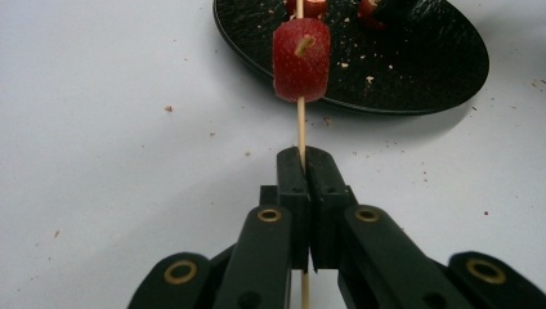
- the skewer @ <299, 125> range from camera: 10.2 centimetres.
- the point at <27, 71> depth estimate: 17.1 centimetres.
- the point at <146, 224> depth from viewpoint: 12.7 centimetres.
- nearest to cam (the point at <186, 49>|the point at <428, 250>): The point at <428, 250>.
- range the point at <157, 85> to the skewer @ <299, 125>: 11.7 centimetres.
- the point at <90, 106> distance from viewpoint: 16.1 centimetres.
